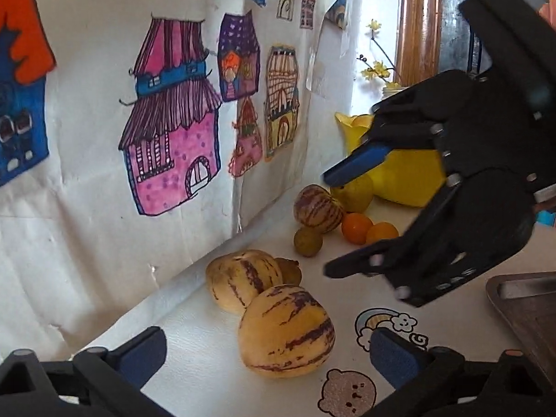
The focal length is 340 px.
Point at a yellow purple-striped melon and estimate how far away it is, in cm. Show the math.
Position in the image: (286, 330)
Edge pixels: (238, 331), (334, 331)
Apparent size = 334 - 238 = 96 px
Real size ~ 5.1 cm
Distance = focal length * real size / apparent size = 340 * 5.1 / 96 = 18.1 cm
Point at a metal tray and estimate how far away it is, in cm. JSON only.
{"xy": [540, 305], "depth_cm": 24.9}
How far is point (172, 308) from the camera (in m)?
0.224
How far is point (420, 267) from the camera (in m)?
0.159
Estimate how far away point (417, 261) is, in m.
0.165
